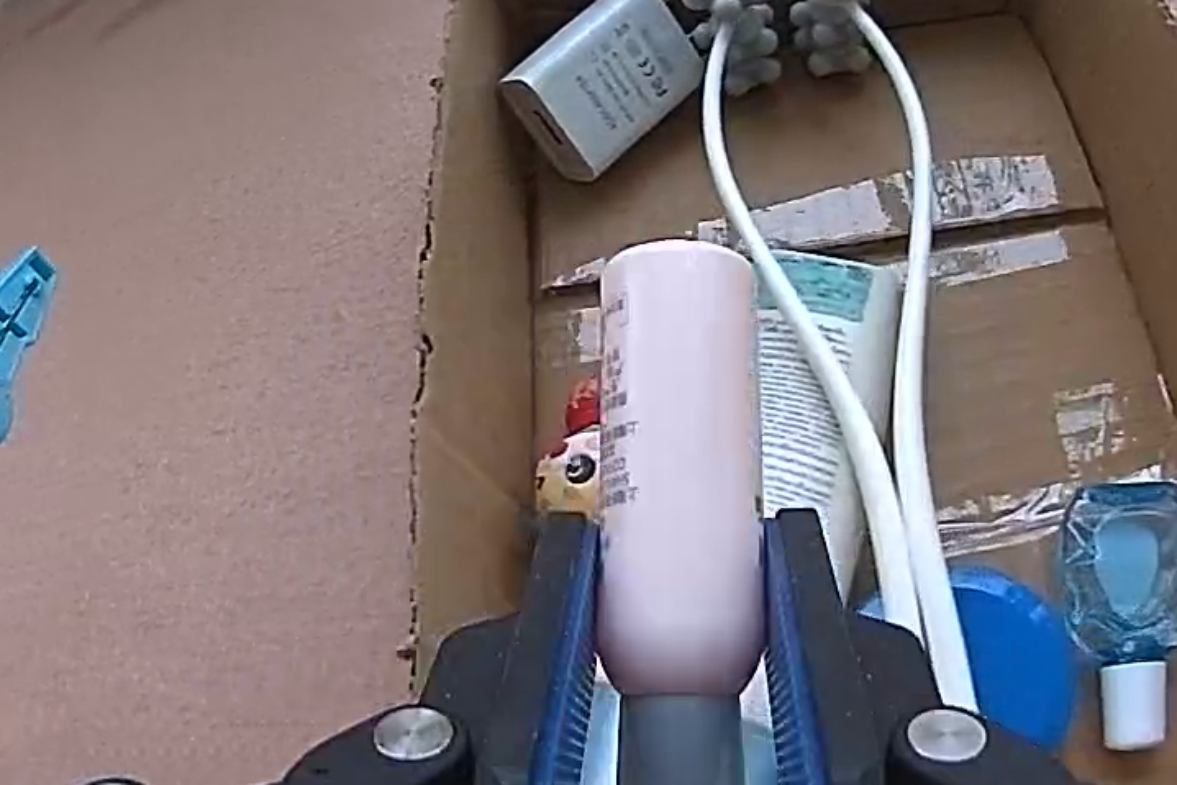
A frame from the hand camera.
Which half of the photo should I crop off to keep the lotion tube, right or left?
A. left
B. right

A

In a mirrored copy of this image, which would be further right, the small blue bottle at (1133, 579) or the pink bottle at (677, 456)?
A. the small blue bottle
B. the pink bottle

B

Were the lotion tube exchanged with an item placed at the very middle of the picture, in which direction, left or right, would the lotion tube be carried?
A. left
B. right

A

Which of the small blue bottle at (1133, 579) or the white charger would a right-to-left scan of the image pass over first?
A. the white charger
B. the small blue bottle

B

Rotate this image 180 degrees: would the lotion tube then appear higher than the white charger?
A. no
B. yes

B

